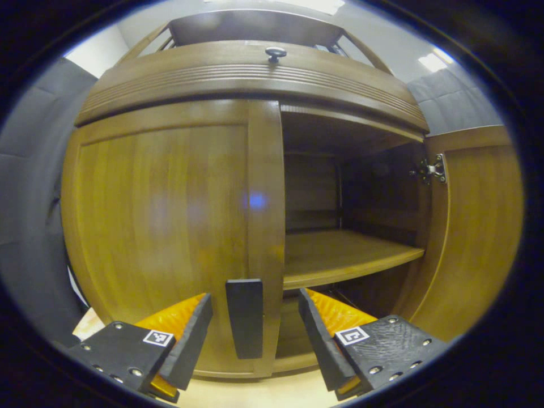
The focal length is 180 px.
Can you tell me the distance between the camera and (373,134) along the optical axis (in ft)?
0.806

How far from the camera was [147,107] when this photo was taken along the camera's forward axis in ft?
0.480

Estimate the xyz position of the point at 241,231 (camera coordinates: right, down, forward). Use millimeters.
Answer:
(-28, 29, 162)

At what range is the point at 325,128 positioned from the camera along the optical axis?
255 mm

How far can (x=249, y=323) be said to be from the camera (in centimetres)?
13.1

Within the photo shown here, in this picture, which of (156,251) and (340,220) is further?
(340,220)

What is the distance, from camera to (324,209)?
1.900 ft

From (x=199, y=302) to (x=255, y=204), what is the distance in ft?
0.358

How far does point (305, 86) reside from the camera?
167 mm

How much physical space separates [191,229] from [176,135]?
0.340ft

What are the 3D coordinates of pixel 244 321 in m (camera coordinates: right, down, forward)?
(-0.021, 0.121, 0.130)

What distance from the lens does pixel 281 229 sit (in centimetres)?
16.8

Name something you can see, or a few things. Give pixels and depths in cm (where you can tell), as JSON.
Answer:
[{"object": "metal hinge", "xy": [432, 170]}, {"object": "wooden shoe cabinet", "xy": [254, 79], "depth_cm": 15.4}]

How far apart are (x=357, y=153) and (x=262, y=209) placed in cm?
41.3

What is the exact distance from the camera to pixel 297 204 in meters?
0.561

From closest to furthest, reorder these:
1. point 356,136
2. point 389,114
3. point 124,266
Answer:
point 124,266, point 389,114, point 356,136

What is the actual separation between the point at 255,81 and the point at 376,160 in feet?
1.172

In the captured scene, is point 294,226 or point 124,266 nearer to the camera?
point 124,266
